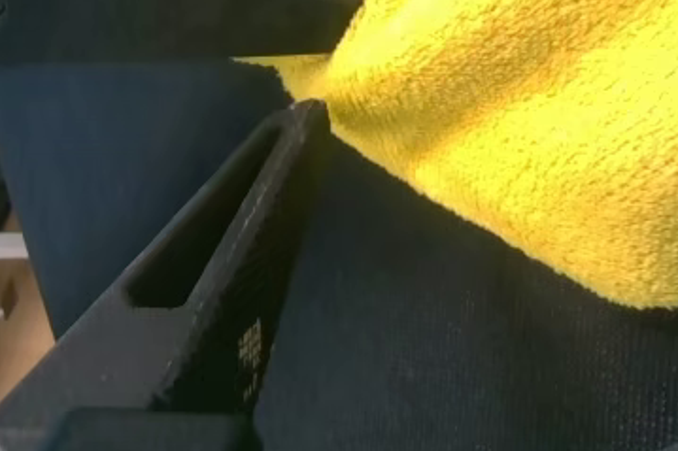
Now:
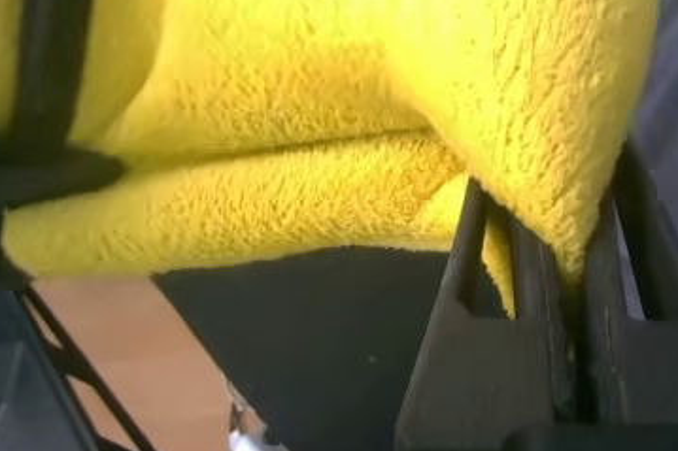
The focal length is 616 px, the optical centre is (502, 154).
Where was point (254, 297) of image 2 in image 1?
out of view
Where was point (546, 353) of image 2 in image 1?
on the gripper
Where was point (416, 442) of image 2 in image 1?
on the gripper
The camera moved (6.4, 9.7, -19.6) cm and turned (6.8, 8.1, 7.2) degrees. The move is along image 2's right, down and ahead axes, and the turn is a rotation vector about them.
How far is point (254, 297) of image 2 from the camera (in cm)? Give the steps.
In image 1: out of view, so can't triangulate
Depth ≈ 35.8 cm
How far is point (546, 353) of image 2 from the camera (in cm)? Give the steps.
In image 1: it moves with the camera, so can't triangulate
Depth ≈ 7.6 cm
